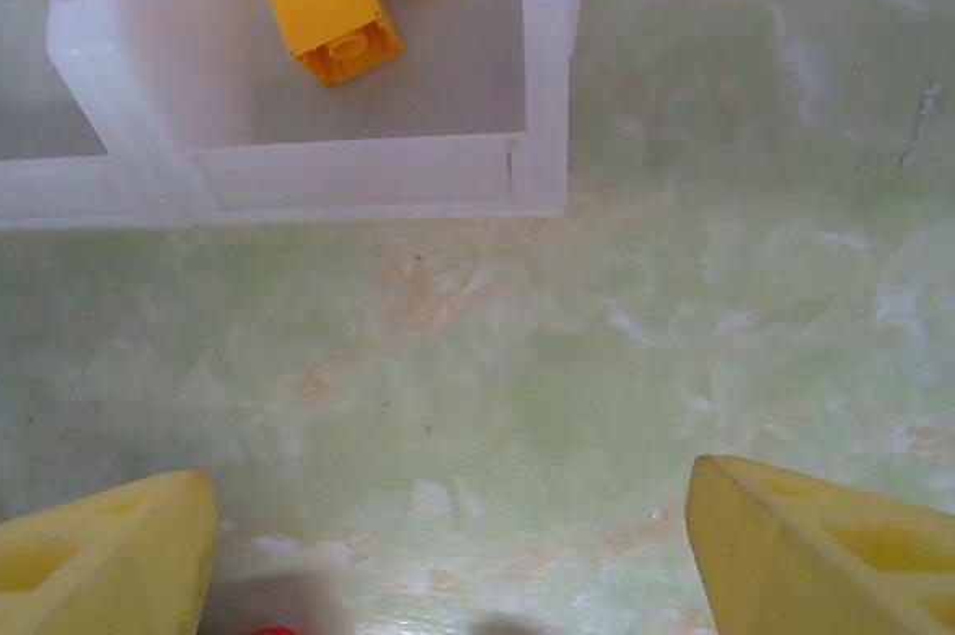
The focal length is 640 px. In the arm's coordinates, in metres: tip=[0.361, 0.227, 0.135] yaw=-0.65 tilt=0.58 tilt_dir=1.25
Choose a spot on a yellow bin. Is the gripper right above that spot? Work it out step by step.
Yellow bin: at (540, 49)
Where the gripper would land: (523, 393)
Offset right in the image ≈ 0.013 m
Offset up in the image ≈ 0.087 m
Image right, in the arm's axes = (cos(yaw), sin(yaw)) = (cos(-0.65), sin(-0.65)) = (0.796, -0.605)
Image up, in the arm's axes = (-sin(yaw), cos(yaw)) = (0.605, 0.796)
Move = offset right · image right + offset up · image up = 0.013 · (0.796, -0.605) + 0.087 · (0.605, 0.796) = (0.063, 0.061) m
New position = tip + move = (0.361, 0.227) + (0.063, 0.061) = (0.424, 0.288) m
Distance to move = √(0.063² + 0.061²) = 0.088 m
Lined up (within 0.02 m)? 0.088 ≥ 0.02, so no
